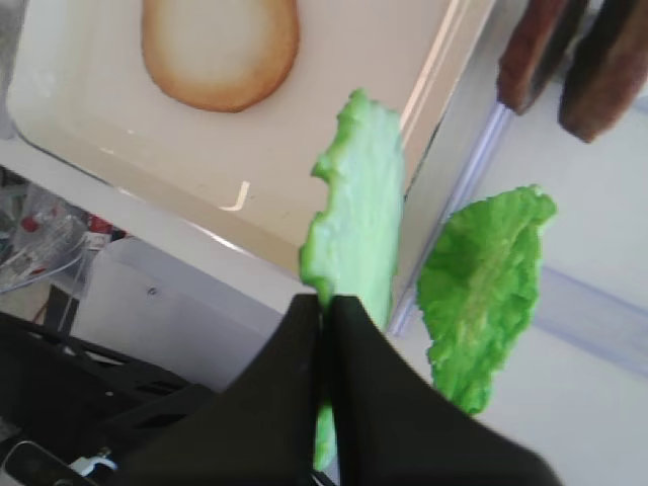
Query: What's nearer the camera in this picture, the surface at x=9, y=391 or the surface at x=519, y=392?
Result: The surface at x=519, y=392.
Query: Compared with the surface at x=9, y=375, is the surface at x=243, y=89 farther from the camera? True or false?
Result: False.
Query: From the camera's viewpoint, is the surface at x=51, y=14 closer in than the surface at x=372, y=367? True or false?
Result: False.
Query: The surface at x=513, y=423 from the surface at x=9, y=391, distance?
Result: About 47.1 centimeters.
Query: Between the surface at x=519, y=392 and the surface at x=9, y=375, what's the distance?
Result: About 47.1 centimeters.
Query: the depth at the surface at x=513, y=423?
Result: About 29.8 centimeters.
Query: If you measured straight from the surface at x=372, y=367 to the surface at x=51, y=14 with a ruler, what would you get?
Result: About 33.1 centimeters.
